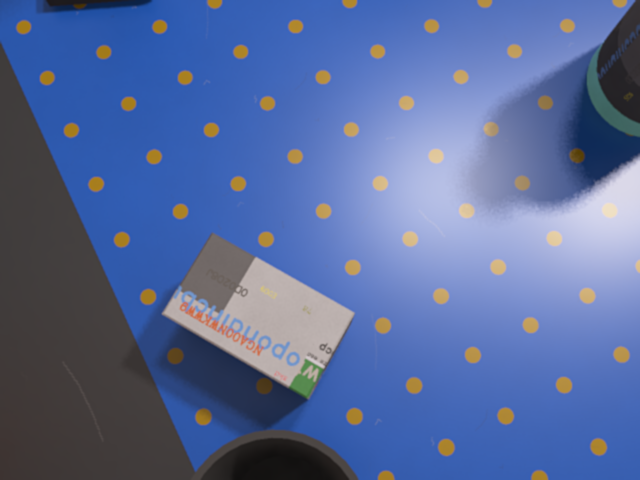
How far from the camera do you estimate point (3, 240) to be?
391 millimetres

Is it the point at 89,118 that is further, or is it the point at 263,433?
the point at 89,118

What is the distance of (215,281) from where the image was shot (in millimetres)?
331

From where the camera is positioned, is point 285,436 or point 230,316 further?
point 230,316

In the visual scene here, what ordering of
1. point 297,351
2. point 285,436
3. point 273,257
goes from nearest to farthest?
point 285,436, point 297,351, point 273,257

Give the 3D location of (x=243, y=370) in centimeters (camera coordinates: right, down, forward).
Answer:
(-3.7, 6.3, 37.7)

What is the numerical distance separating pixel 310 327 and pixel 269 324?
17 mm

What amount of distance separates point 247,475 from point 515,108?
22.7cm

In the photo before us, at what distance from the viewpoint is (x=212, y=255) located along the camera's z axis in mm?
333

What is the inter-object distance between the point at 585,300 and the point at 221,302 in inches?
7.11

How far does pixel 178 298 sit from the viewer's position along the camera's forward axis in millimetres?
329

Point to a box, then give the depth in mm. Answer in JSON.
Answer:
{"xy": [259, 315], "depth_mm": 328}

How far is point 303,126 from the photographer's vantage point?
0.403 m

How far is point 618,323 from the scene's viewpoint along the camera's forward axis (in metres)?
0.382

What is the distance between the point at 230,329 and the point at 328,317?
0.041 metres

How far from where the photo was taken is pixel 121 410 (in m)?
0.374

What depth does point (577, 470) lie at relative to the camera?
0.368m

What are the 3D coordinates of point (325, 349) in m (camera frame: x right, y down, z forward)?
(0.002, 0.045, 0.325)
